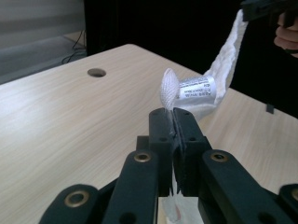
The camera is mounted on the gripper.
Q: Camera-wise, pixel (41, 149) or pixel (107, 116), which is closer?
A: Pixel (41, 149).
Q: Now find how far pixel (147, 83) is from pixel (101, 167).
A: 28.8 cm.
Q: Where along the depth axis is pixel (64, 125), counting from the camera?
A: 37.9 cm.
Q: Tell me the distance from the camera to pixel (101, 167).
A: 32.3 cm.
Q: What depth would a depth sensor at the camera report for pixel (90, 180)?
A: 30.3 cm.
Q: Is the distance from the camera to pixel (187, 126) greater than the distance to pixel (147, 83)?
A: No.
